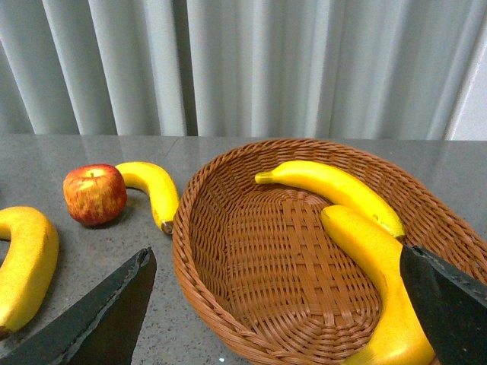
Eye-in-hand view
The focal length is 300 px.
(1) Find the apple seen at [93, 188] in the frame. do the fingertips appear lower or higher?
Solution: In the frame, the fingertips appear lower than the apple seen at [93, 188].
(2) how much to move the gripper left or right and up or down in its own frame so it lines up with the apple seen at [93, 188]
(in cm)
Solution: In the end effector's frame, pointing the fingers straight at the apple seen at [93, 188] calls for a shift of 17.7 centimeters to the left and 10.1 centimeters down.
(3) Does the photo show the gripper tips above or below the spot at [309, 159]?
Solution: The gripper tips appear below the spot at [309, 159] in the photo.
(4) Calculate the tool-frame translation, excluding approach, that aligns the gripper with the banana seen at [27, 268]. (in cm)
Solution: The in-plane displacement from the gripper axis to the banana seen at [27, 268] amounts to 19.8 centimeters to the left and 12.4 centimeters down.
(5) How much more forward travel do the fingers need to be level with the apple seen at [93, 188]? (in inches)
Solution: In the pointing direction, the distance still to close between the jaws and the apple seen at [93, 188] is 8.5 inches.
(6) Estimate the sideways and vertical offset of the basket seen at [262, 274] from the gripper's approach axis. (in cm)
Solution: The sideways and vertical offset from the gripper's axis to the basket seen at [262, 274] is 0.9 centimeters to the right and 14.4 centimeters down.
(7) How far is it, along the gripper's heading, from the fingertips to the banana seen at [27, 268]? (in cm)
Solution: Along the gripper's pointing direction, the banana seen at [27, 268] lies ahead of the fingertips by 11.5 centimeters.
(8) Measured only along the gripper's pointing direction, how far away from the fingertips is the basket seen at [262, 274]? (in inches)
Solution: Depth-wise, along the approach, the basket seen at [262, 274] lies in front of the fingers by 5.1 inches.
